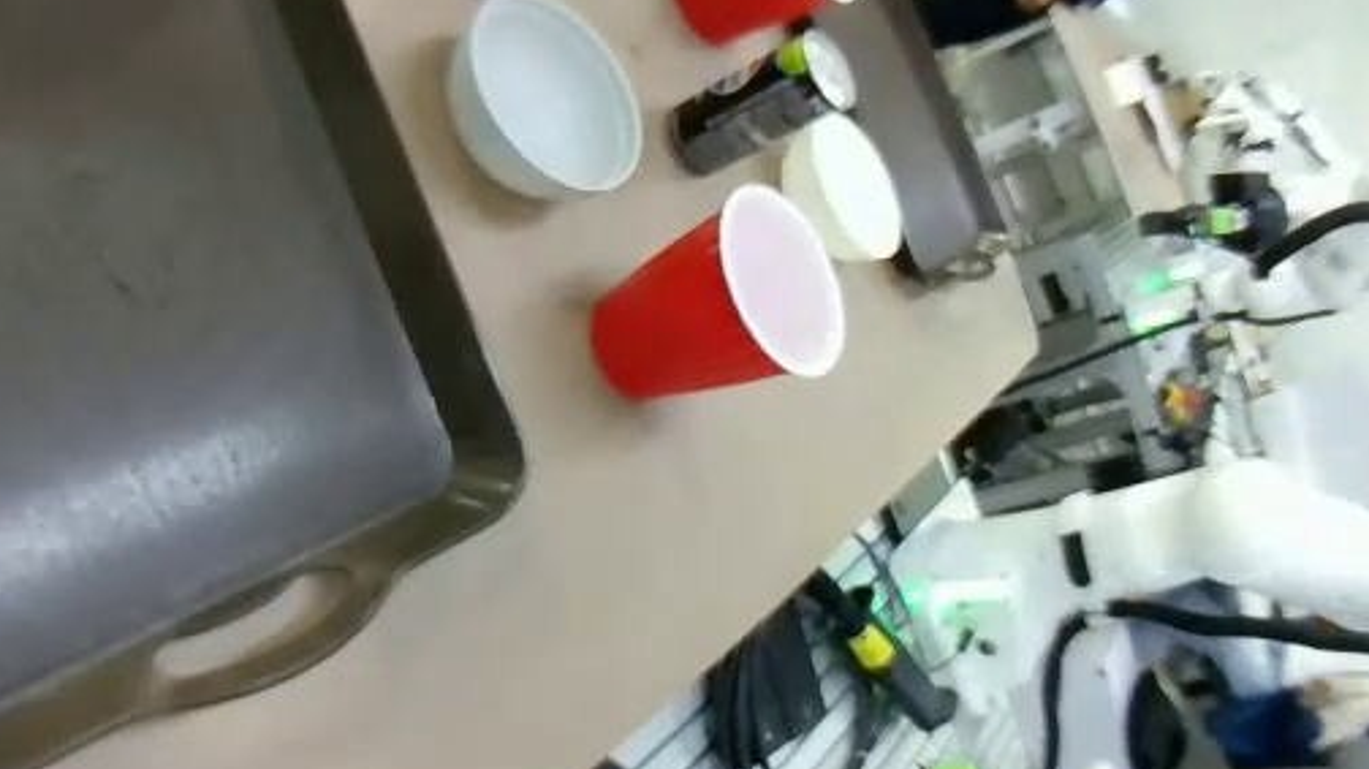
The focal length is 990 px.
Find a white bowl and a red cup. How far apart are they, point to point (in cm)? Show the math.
White bowl: pixel (544, 107), depth ≈ 51.3 cm
Red cup: pixel (737, 302), depth ≈ 43.5 cm
Difference across the image ≈ 15.0 cm
Depth difference = 51.3 − 43.5 = 7.8 cm
Total distance = √(difference across the image² + depth difference²) = √(15.0² + 7.8²) = 16.9 cm
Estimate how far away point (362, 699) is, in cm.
36.5
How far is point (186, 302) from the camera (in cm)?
34.9
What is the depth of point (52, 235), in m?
0.314
